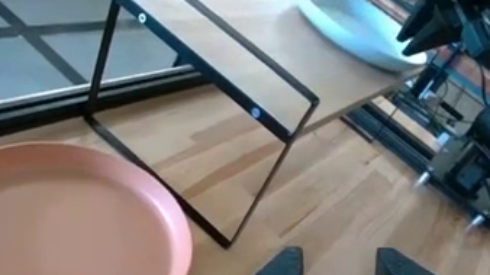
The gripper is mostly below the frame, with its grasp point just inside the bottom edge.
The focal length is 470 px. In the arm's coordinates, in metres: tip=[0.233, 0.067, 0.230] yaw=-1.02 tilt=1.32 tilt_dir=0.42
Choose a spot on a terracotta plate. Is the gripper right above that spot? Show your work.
Terracotta plate: at (52, 236)
Where the gripper would land: below the image
Offset right in the image ≈ -0.106 m
Offset up in the image ≈ 0.195 m
Image right, in the arm's axes = (cos(yaw), sin(yaw)) = (cos(-1.02), sin(-1.02)) = (0.523, -0.852)
Image up, in the arm's axes = (-sin(yaw), cos(yaw)) = (0.852, 0.523)
Move = offset right * image right + offset up * image up = -0.106 * (0.523, -0.852) + 0.195 * (0.852, 0.523) = (0.111, 0.192) m
Target = tip + move = (0.233, 0.067) + (0.111, 0.192) = (0.344, 0.259) m
Length of the move = sqrt(0.111^2 + 0.192^2) = 0.222 m
Lined up (within 0.02 m)? 0.222 >= 0.02, so no
